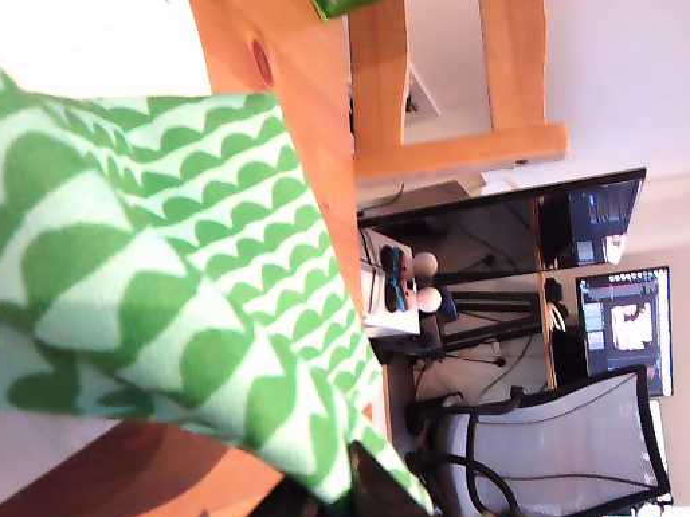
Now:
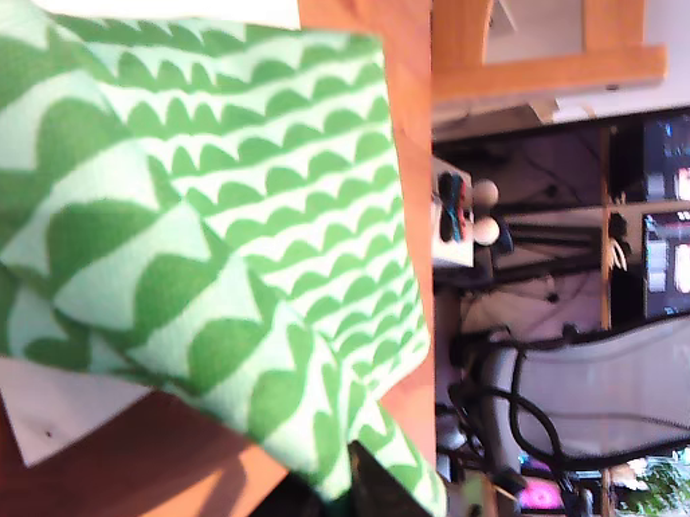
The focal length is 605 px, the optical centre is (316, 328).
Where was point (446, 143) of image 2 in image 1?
[382, 217]
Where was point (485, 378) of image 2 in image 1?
[440, 444]
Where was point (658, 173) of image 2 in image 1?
[586, 240]
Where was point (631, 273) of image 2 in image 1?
[571, 334]
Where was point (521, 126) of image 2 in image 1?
[451, 201]
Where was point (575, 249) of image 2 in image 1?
[516, 313]
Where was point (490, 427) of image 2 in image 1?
[449, 495]
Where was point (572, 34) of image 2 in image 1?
[481, 115]
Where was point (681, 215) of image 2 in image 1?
[612, 278]
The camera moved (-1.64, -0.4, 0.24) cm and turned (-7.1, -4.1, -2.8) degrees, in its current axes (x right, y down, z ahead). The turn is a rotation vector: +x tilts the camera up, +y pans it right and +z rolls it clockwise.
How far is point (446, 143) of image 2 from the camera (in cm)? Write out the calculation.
Match in image 1: (382, 217)
Lens distortion: small
Without the rotation = (382, 217) rotated by (7.1, 4.1, 2.8) degrees = (437, 140)
Shift in x = 437 − 446 = -9 px, too small to triangulate
Depth ≈ 122.3 cm
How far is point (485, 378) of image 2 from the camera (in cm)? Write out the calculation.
Match in image 1: (440, 444)
Lens distortion: small
Without the rotation = (440, 444) rotated by (7.1, 4.1, 2.8) degrees = (479, 376)
Shift in x = 479 − 485 = -6 px, too small to triangulate
Depth ≈ 215.1 cm
